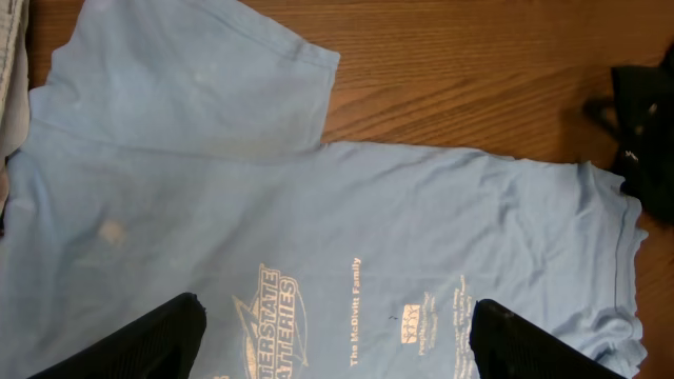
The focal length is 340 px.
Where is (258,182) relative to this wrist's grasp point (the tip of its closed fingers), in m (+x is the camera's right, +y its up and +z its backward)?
(-0.068, 0.040, -0.199)

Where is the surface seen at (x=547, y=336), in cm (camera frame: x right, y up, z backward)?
(4.3, -3.0, -7.0)

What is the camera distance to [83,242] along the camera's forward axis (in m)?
0.252

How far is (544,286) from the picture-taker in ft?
1.305

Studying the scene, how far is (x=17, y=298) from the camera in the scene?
0.239 metres

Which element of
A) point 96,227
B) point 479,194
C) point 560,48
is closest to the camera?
point 96,227

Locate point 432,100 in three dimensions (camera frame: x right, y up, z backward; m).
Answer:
(0.097, 0.093, -0.353)

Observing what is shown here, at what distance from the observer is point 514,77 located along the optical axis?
15.36 inches

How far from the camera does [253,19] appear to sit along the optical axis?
29.6cm

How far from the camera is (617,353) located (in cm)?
43.1

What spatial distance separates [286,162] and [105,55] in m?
0.161

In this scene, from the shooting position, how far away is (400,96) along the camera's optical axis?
341 millimetres

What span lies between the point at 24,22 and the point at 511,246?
0.468 meters

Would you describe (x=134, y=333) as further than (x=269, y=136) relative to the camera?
No

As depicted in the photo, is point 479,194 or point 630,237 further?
point 630,237

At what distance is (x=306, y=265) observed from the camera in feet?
1.007

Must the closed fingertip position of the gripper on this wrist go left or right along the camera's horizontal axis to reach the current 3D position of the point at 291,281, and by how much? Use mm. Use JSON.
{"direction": "left", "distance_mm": 41}

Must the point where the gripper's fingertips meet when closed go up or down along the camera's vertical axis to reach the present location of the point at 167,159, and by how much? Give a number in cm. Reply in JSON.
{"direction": "up", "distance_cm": 5.8}

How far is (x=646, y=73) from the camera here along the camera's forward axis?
0.454 m

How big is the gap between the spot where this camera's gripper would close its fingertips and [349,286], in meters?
0.231

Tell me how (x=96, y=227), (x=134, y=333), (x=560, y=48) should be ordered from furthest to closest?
(x=560, y=48) → (x=96, y=227) → (x=134, y=333)

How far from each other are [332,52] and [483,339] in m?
0.288

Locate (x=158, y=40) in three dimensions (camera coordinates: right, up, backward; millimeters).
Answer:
(-144, 120, -272)

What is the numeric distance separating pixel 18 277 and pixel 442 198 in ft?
1.173

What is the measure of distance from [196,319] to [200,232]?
199mm

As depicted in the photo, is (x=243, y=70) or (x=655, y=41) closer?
(x=243, y=70)
